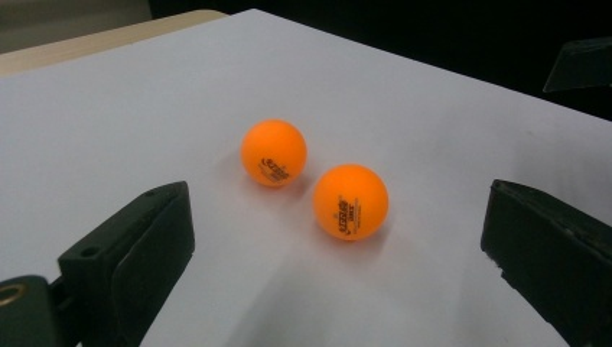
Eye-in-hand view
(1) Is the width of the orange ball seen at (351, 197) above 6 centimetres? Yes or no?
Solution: No.
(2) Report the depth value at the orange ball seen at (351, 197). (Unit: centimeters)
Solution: About 15.0 centimetres.
